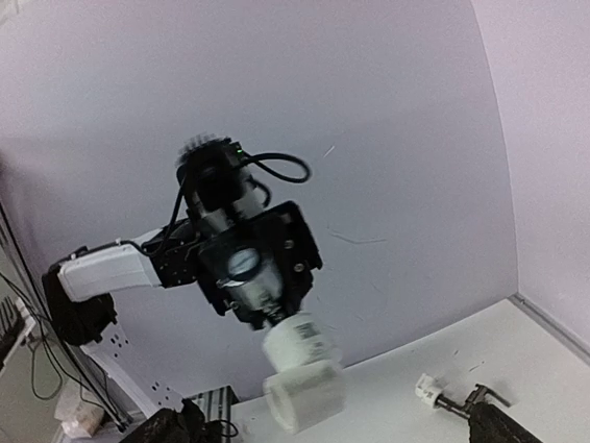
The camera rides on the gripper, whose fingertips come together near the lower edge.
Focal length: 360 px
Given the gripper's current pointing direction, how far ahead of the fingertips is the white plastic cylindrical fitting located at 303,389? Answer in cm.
Approx. 6.0 centimeters.
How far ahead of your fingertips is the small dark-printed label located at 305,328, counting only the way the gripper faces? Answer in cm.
That'd be 9.4 centimeters.
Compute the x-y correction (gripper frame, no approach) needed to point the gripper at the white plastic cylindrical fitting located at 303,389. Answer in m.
Move 0.013 meters left and 0.049 meters down.
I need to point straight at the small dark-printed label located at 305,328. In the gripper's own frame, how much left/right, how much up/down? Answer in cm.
Move 1.3 centimeters left and 3.7 centimeters down.
